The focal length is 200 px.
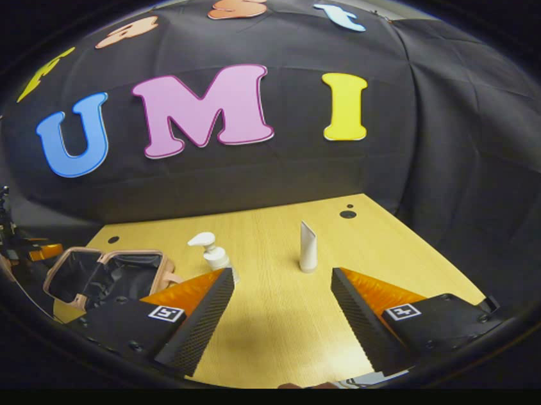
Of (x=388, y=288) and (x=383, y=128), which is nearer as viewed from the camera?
(x=388, y=288)

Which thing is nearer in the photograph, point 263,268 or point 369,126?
point 263,268

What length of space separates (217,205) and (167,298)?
56.5cm

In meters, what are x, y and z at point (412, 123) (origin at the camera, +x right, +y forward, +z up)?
(0.567, 0.543, 0.372)

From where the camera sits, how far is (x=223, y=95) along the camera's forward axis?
42.0 cm

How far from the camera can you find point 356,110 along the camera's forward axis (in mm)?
503

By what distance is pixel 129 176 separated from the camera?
1.643ft

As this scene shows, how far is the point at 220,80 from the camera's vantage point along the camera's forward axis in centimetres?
38.8

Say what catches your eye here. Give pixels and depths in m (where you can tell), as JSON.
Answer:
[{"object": "table", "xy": [277, 341], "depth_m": 0.247}, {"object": "suitcase", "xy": [104, 276]}, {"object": "tube", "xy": [308, 247], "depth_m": 0.372}, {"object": "pump bottle", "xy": [213, 254], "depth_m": 0.343}]

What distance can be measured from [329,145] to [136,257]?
69.7 centimetres

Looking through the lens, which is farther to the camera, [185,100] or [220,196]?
[220,196]

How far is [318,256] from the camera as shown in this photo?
0.450 metres

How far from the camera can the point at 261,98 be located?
44.4cm

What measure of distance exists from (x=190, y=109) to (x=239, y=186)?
1.036 ft

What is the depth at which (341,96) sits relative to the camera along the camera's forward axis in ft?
1.538

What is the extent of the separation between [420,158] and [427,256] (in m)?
0.495

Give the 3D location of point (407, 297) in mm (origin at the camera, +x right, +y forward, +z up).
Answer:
(81, 77, -63)

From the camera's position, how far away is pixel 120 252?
41.6 cm
